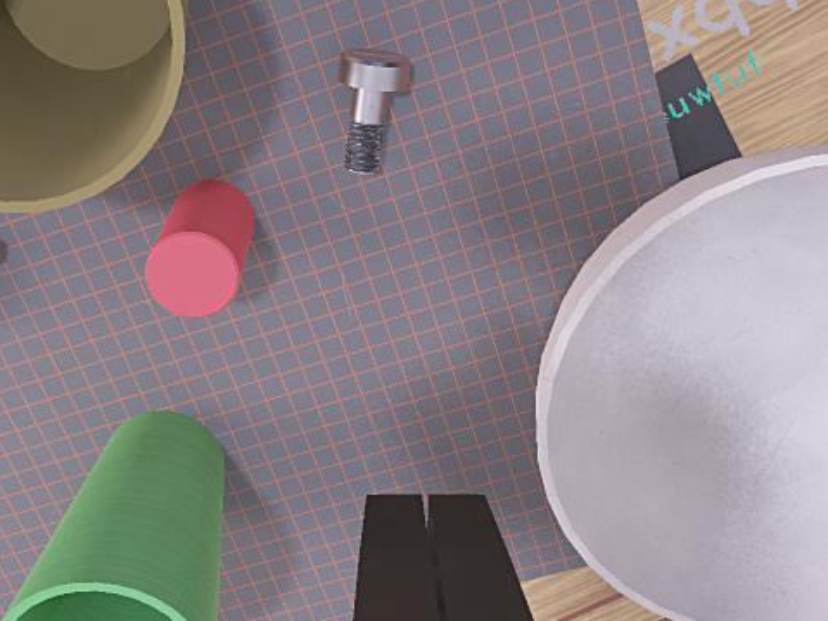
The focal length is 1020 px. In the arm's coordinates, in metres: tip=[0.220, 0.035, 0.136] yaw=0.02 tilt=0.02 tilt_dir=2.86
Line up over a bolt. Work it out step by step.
Bolt: at (369, 101)
Spot straight below the gripper: (381, 104)
Gap right in the image ≈ -0.005 m
Gap up in the image ≈ 0.001 m
Image right, in the arm's axes = (cos(yaw), sin(yaw)) = (cos(0.02), sin(0.02)) = (1.000, 0.020)
Image up, in the arm's axes = (-sin(yaw), cos(yaw)) = (-0.020, 1.000)
Move = gap right × image right + gap up × image up = -0.005 × (1.000, 0.020) + 0.001 × (-0.020, 1.000) = (-0.005, 0.001) m
Goal = tip + move = (0.220, 0.035) + (-0.005, 0.001) = (0.215, 0.036) m
Distance to move = √((-0.005)² + 0.001²) = 0.005 m
Already lined up (within 0.02 m)? 0.005 < 0.02, so yes
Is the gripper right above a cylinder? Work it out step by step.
Cylinder: at (201, 249)
Spot straight below the gripper: (381, 104)
Gap right in the image ≈ -0.056 m
Gap up in the image ≈ -0.036 m
Image right, in the arm's axes = (cos(yaw), sin(yaw)) = (cos(0.02), sin(0.02)) = (1.000, 0.020)
Image up, in the arm's axes = (-sin(yaw), cos(yaw)) = (-0.020, 1.000)
Move = gap right × image right + gap up × image up = -0.056 × (1.000, 0.020) + (-0.036) × (-0.020, 1.000) = (-0.055, -0.037) m
Goal = tip + move = (0.220, 0.035) + (-0.055, -0.037) = (0.165, -0.002) m
Distance to move = √((-0.055)² + (-0.037)²) = 0.066 m
Lined up (within 0.02 m)? 0.066 ≥ 0.02, so no
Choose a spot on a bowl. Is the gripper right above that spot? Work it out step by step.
Bowl: at (721, 400)
Spot straight below the gripper: (381, 104)
Gap right in the image ≈ 0.125 m
Gap up in the image ≈ -0.117 m
Image right, in the arm's axes = (cos(yaw), sin(yaw)) = (cos(0.02), sin(0.02)) = (1.000, 0.020)
Image up, in the arm's axes = (-sin(yaw), cos(yaw)) = (-0.020, 1.000)
Move = gap right × image right + gap up × image up = 0.125 × (1.000, 0.020) + (-0.117) × (-0.020, 1.000) = (0.127, -0.115) m
Goal = tip + move = (0.220, 0.035) + (0.127, -0.115) = (0.347, -0.080) m
Distance to move = √(0.127² + (-0.115)²) = 0.171 m
Lined up (within 0.02 m)? 0.171 ≥ 0.02, so no
